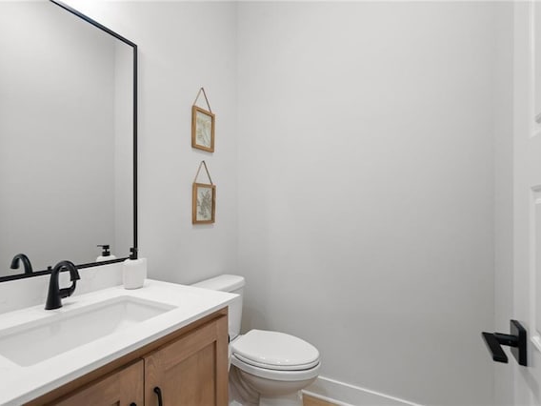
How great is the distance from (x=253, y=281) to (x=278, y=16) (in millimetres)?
1861

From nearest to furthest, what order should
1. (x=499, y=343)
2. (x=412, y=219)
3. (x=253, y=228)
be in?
(x=499, y=343)
(x=412, y=219)
(x=253, y=228)

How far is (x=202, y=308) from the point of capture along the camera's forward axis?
3.28 ft

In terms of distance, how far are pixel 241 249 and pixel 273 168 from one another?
64 cm

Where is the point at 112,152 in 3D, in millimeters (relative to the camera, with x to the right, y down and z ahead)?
(-704, -227, 1308)

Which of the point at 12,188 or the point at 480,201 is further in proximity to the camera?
the point at 480,201

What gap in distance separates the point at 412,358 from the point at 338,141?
132 centimetres

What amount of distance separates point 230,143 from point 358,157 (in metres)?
0.89

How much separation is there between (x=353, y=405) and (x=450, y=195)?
1.34 m

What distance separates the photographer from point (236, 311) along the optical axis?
176 cm

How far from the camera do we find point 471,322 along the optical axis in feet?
5.22

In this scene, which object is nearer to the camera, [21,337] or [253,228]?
[21,337]

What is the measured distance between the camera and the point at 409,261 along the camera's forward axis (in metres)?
1.72

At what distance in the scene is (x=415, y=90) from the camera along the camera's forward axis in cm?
171

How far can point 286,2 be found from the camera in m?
2.05

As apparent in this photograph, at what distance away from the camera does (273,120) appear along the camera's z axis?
2.10 meters

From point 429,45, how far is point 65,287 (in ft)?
6.83

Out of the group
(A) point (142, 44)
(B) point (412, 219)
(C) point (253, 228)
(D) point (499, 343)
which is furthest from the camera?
(C) point (253, 228)

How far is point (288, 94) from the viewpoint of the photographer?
6.73ft

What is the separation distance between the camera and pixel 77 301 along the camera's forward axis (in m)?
1.04

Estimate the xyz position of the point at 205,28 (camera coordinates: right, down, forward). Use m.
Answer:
(-0.41, -1.10, 1.87)

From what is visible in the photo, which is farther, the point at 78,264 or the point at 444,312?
the point at 444,312

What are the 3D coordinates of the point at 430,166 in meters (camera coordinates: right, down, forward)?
(0.87, -0.20, 1.68)
